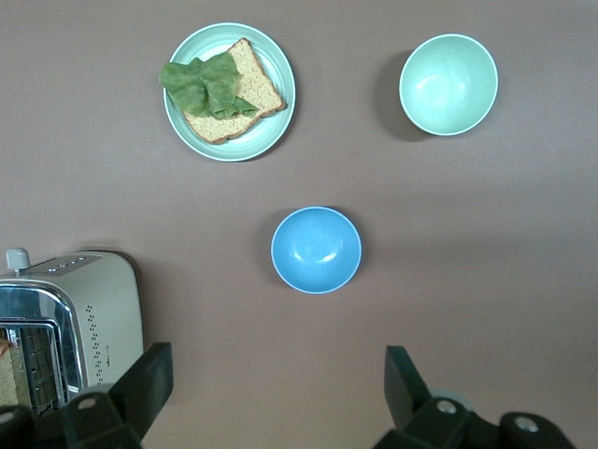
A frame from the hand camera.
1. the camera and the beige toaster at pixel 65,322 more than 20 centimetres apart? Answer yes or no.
Yes.
